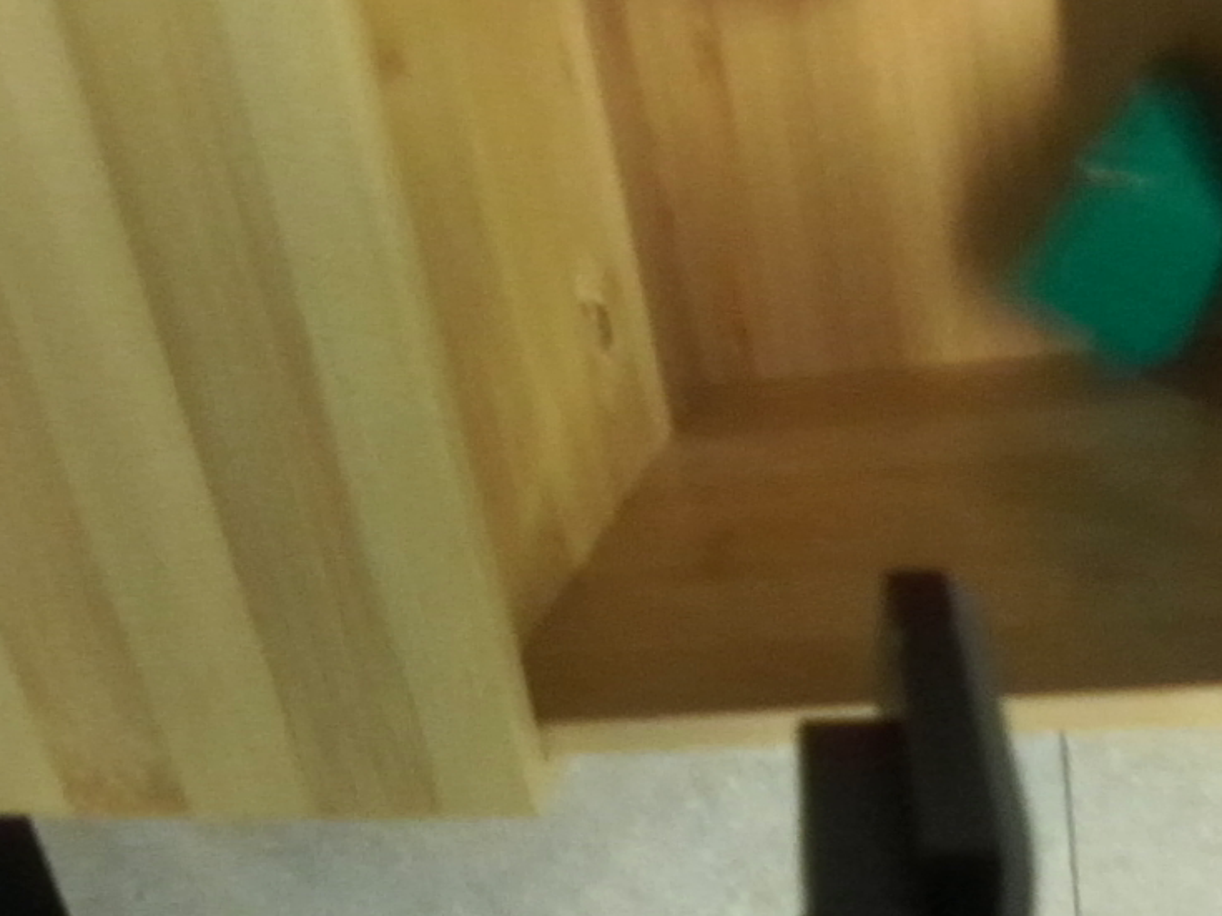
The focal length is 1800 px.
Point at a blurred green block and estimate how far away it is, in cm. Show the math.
Pixel: (1141, 233)
Opposite edges: (1082, 335), (1221, 112)
Size in pixels = sqrt((1221 - 1082)^2 + (335 - 112)^2) = 263 px
True size: about 4.7 cm
Depth = focal length * true size / size in pixels = 1800 * 4.7 / 263 = 32.2 cm
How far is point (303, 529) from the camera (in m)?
0.247
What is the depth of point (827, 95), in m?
0.351
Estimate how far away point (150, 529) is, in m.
0.253
